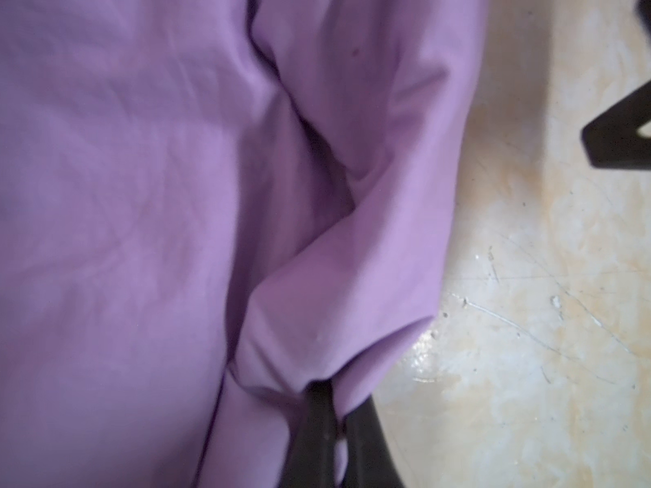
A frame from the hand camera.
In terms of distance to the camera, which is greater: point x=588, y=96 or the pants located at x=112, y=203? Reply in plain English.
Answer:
Point x=588, y=96 is more distant.
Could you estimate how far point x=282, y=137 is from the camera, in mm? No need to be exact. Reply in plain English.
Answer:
About 90mm.
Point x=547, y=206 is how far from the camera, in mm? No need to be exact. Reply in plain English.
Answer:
Roughly 132mm.
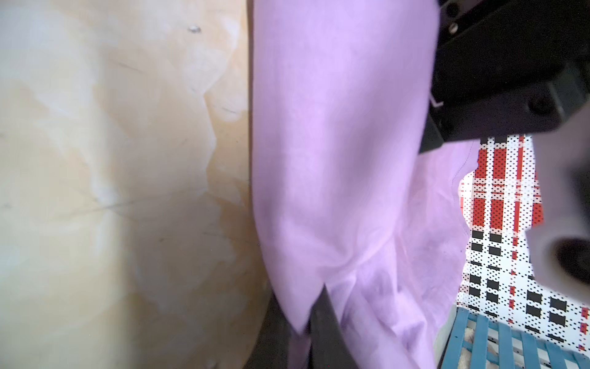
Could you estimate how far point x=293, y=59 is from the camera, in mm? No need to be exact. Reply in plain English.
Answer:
About 75mm.
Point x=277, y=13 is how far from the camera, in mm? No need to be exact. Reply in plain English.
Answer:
Roughly 73mm.
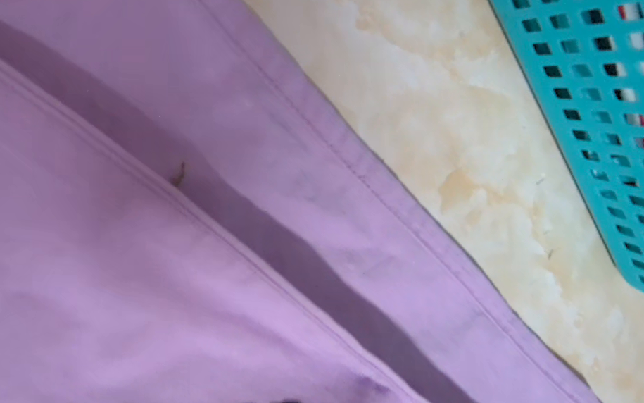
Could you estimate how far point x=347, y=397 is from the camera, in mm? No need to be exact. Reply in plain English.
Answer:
About 181mm.
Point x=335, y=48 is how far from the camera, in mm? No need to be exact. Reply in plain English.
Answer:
Roughly 172mm.
